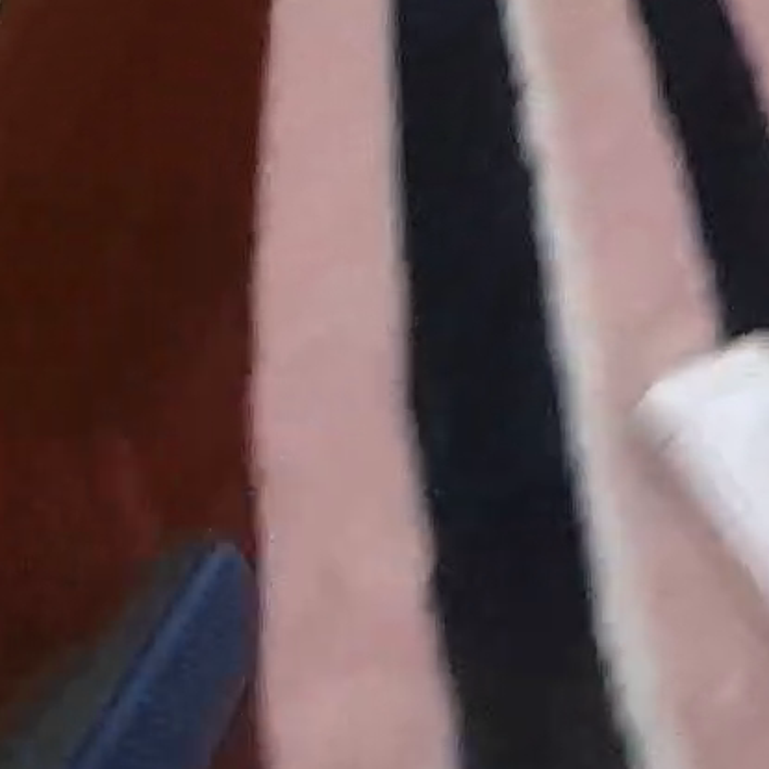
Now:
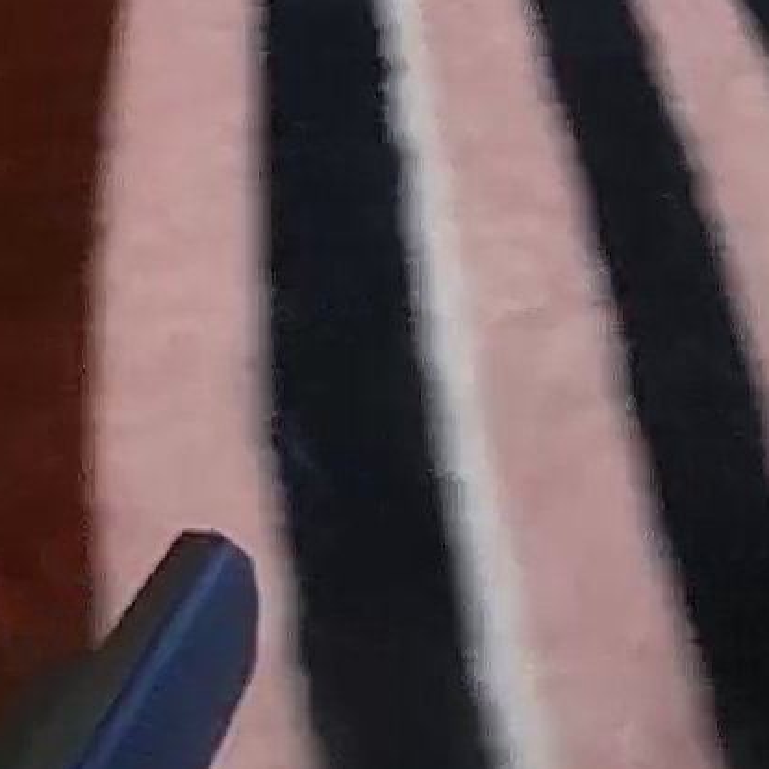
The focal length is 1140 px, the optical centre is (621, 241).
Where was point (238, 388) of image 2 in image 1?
[384, 373]
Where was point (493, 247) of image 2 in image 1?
[614, 252]
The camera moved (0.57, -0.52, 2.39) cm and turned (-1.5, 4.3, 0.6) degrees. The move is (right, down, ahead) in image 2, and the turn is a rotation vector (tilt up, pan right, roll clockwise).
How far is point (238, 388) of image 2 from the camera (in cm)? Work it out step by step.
In image 1: (384, 373)
Lens distortion: too large to triangulate
Estimated depth ≈ 19.7 cm
